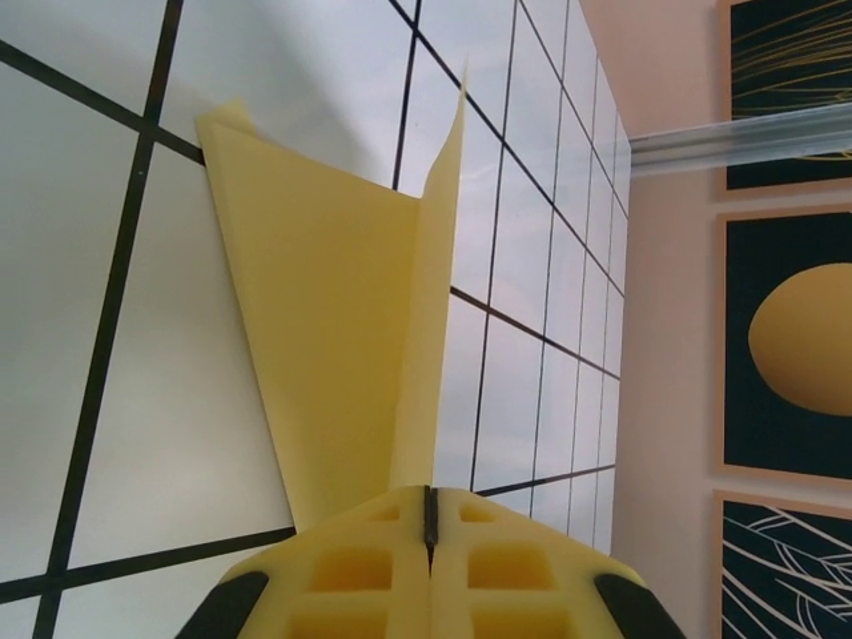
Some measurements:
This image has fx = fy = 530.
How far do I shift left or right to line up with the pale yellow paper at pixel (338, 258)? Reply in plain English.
With respect to the gripper tips, the lateral displacement of the pale yellow paper at pixel (338, 258) is 2.9 cm to the left.

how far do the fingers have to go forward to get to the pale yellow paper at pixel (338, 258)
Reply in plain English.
Depth-wise, along the approach, the pale yellow paper at pixel (338, 258) lies in front of the fingers by 9.0 cm.

